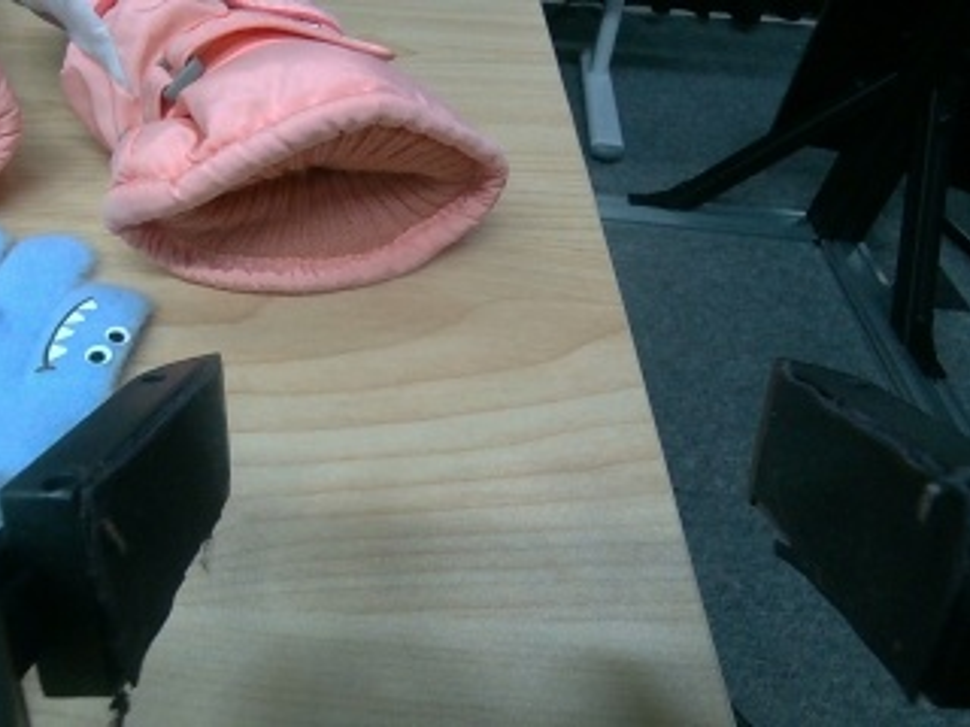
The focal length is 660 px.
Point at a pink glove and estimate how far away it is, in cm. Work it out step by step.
Position in the image: (298, 210)
Opposite edges: (110, 146), (492, 146)
Apparent size = 492 − 110 = 382 px
Physical size ≈ 9.5 cm
Depth = focal length × physical size ÷ apparent size = 660 × 9.5 ÷ 382 = 16.4 cm
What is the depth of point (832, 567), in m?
0.077
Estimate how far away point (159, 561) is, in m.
0.075
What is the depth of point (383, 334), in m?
0.166
